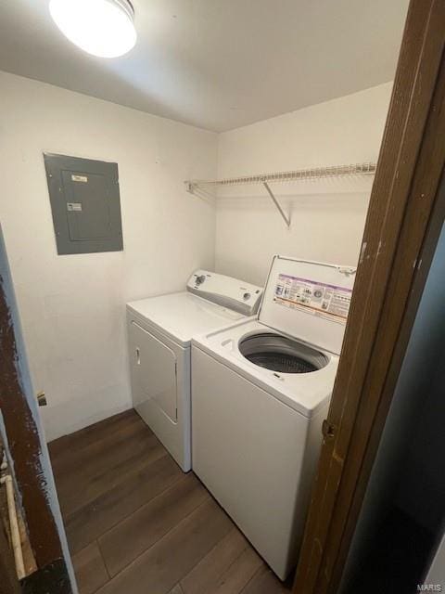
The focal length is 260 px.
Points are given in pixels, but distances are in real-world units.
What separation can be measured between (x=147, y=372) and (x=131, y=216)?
3.87 ft

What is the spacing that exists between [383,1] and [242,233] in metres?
1.53

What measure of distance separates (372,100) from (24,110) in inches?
76.2

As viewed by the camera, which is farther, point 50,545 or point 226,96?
point 226,96

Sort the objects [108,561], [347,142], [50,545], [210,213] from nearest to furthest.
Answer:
[50,545]
[108,561]
[347,142]
[210,213]

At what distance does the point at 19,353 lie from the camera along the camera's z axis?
15.4 inches

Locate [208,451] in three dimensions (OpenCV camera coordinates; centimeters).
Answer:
(-9, 93, 155)

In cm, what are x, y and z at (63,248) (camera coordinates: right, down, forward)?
(-105, -32, 171)

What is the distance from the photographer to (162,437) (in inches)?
76.6

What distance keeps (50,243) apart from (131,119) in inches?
40.5

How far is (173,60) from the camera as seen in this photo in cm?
122

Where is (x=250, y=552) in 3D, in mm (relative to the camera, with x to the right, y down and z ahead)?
(148, 1332, 1351)

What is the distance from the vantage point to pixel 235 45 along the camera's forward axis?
3.64 feet

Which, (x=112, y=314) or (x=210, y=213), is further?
(x=210, y=213)

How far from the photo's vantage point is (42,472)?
463 millimetres

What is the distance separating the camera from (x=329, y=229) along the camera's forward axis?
1.73 m

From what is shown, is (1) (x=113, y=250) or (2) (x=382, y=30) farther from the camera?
(1) (x=113, y=250)

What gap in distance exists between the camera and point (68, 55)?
120 centimetres

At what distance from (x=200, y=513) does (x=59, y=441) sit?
1.21m

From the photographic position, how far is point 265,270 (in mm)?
2174

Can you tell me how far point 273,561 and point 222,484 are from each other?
1.30ft

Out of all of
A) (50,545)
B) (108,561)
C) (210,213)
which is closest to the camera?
(50,545)

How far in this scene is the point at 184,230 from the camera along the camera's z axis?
230 cm
